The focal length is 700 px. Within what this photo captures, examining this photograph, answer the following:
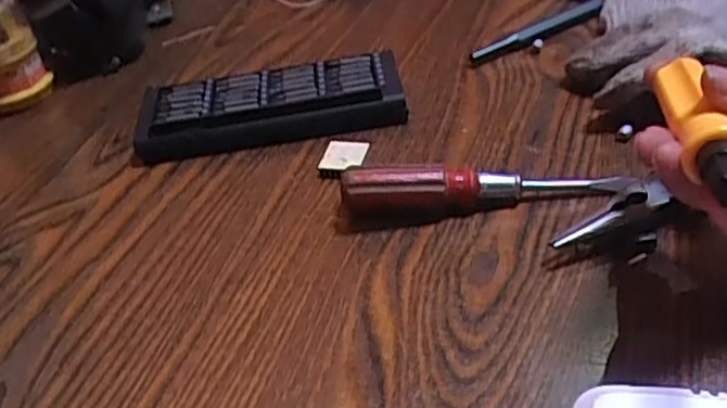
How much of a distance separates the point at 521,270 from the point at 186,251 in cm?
15.9

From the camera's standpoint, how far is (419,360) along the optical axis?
27.8 centimetres

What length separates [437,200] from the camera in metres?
0.331

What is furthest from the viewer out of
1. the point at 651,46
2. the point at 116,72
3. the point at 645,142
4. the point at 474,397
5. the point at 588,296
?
the point at 116,72

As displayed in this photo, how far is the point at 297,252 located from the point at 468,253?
0.261 ft

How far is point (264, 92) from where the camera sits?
424 millimetres

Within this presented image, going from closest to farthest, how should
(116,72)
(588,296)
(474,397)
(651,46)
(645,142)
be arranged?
(645,142) < (474,397) < (588,296) < (651,46) < (116,72)

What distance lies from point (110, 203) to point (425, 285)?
18.1 centimetres

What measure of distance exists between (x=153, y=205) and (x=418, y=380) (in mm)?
179

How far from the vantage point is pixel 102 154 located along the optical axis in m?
0.419

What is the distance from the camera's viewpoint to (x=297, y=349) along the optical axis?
11.39 inches

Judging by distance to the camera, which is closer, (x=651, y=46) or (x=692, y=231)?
(x=692, y=231)

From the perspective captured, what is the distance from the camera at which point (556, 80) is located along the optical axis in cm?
41.2

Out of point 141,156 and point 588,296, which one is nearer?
point 588,296

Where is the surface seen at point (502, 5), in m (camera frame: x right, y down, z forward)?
(0.094, -0.134, 0.476)

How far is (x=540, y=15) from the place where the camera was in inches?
17.86

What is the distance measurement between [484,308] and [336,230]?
0.285ft

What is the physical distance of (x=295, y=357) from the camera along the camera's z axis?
11.27 inches

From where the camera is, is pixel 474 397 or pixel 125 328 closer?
pixel 474 397

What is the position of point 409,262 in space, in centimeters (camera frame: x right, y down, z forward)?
(2.1, 2.6, 32.0)

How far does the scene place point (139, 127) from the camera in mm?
409

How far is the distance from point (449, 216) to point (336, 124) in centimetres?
9.6

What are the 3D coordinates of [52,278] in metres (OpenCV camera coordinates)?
(-0.149, 0.036, 0.338)
